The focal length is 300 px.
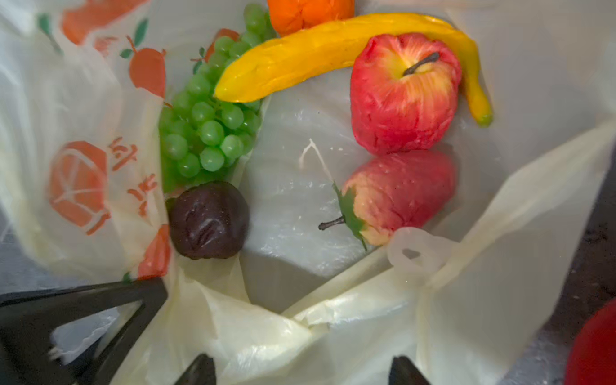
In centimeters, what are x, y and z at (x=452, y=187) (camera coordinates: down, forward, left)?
(-0.3, 19.1, -9.0)

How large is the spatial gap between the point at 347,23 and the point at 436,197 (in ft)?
0.432

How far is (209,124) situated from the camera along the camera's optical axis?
0.231 meters

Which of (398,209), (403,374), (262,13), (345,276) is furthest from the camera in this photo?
(262,13)

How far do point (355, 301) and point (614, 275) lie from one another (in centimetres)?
14.5

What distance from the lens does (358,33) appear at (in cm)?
21.7

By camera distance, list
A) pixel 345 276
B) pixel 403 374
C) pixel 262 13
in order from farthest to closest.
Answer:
pixel 262 13
pixel 345 276
pixel 403 374

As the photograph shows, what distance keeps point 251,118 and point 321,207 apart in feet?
0.305

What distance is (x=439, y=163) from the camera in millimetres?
187

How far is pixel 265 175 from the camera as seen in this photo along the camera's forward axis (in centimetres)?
25.7

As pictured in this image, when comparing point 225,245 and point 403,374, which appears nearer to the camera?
point 403,374

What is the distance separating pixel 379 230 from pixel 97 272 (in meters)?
0.159

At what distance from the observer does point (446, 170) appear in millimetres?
187

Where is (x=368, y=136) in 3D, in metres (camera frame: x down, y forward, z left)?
(-0.034, 0.196, -0.038)

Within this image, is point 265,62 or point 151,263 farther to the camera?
point 265,62

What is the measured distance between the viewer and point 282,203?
0.246 metres

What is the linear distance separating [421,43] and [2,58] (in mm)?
178

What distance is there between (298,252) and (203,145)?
0.108 m

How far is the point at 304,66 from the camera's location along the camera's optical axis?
0.730ft

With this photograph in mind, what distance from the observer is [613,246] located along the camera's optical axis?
0.174 meters

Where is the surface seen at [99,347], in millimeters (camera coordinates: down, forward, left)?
(82, 167, 117)

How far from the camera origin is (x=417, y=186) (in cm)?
17.8

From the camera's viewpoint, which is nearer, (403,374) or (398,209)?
(403,374)
